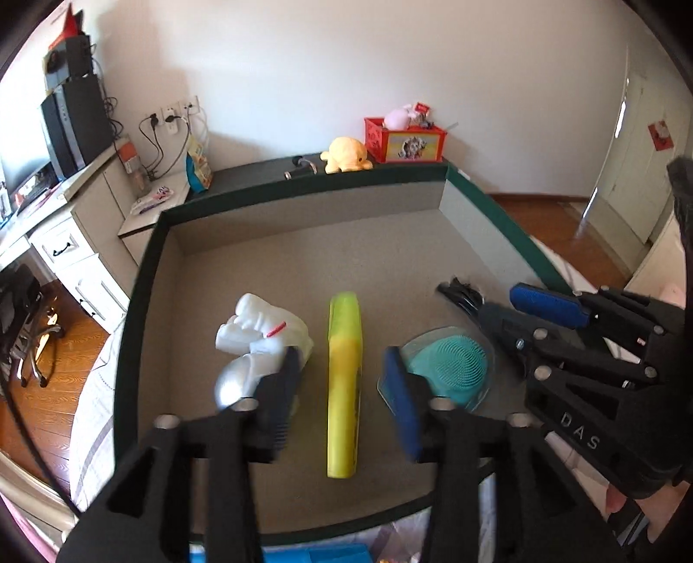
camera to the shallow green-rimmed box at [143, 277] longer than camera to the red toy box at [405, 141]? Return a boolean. false
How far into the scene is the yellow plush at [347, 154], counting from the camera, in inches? It's roughly 35.7 inches from the lens.
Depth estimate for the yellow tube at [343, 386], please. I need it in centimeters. Looks like 12.9 centimeters.
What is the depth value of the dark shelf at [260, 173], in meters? Approximately 0.992 meters.
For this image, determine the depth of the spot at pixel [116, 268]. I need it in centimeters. 72.6 centimeters from the camera.
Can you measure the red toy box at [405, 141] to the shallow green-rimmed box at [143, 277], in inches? Around 43.9 inches, point to point.
